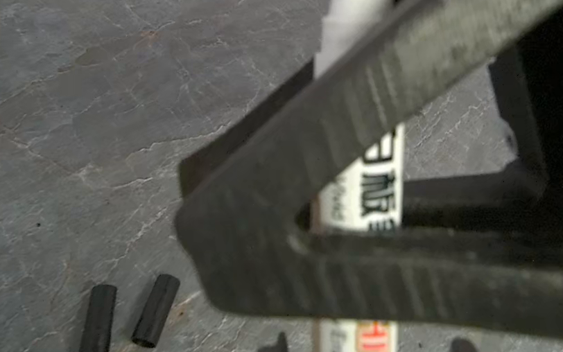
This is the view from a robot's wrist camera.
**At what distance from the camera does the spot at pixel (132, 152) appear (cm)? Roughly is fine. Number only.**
34

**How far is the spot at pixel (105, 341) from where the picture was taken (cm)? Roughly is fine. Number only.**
27

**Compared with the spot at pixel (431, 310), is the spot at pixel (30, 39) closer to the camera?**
no

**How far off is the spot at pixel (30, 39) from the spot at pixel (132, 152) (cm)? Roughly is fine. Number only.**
11

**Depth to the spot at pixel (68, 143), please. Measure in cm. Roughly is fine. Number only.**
33

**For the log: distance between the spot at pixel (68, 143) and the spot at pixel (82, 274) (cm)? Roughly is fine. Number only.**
8

